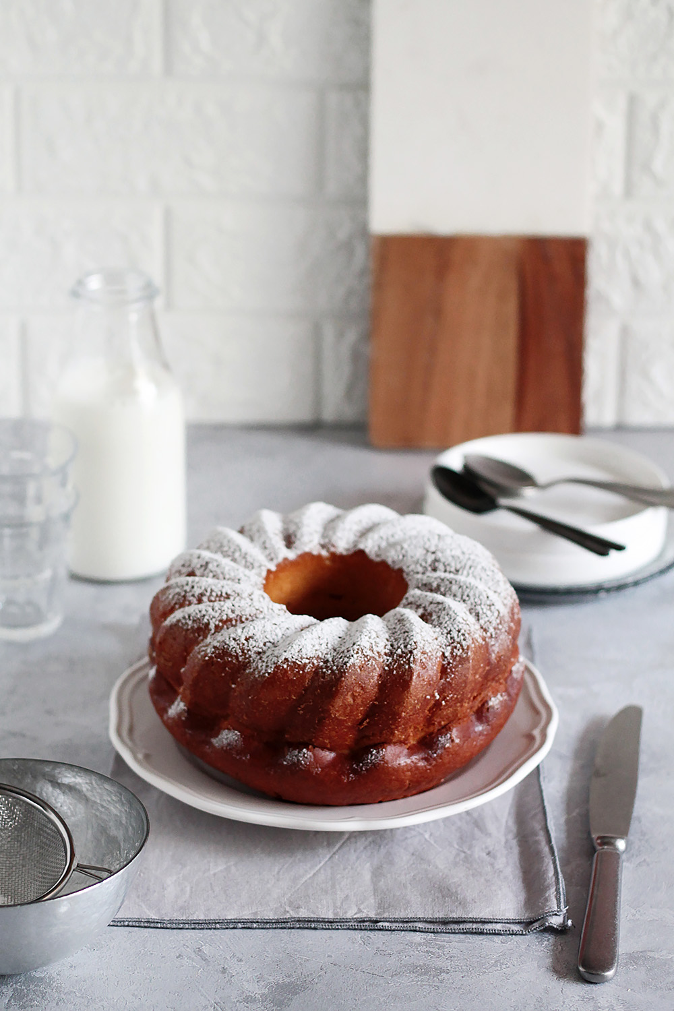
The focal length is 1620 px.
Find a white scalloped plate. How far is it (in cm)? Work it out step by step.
Pixel: (261, 809)
Edge pixels: (125, 760), (530, 770)
Size in the image = sqrt((530 - 125)^2 + (770 - 760)^2) = 405 px
Real size: about 23.8 cm
Distance from the camera = focal length * real size / size in the image = 1620 * 23.8 / 405 = 95.2 cm
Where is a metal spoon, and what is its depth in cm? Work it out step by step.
Pixel: (487, 503)
Edge pixels: (431, 475), (623, 550)
Size in the image = sqrt((623 - 431)^2 + (550 - 475)^2) = 206 px
Real size: about 16.6 cm
Distance from the camera = focal length * real size / size in the image = 1620 * 16.6 / 206 = 130.5 cm
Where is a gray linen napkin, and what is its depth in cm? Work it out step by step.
Pixel: (350, 873)
Edge pixels: (139, 873), (560, 873)
Size in the image = 560 - 139 = 421 px
Real size: about 23.4 cm
Distance from the camera = focal length * real size / size in the image = 1620 * 23.4 / 421 = 90.0 cm
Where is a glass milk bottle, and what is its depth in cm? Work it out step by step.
Pixel: (123, 431)
Edge pixels: (111, 270), (133, 576)
Size in the image = sqrt((133 - 111)^2 + (576 - 270)^2) = 307 px
Real size: about 23.6 cm
Distance from the camera = focal length * real size / size in the image = 1620 * 23.6 / 307 = 124.5 cm
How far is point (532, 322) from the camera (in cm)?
156.9
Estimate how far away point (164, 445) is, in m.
1.257
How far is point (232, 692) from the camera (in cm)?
91.7
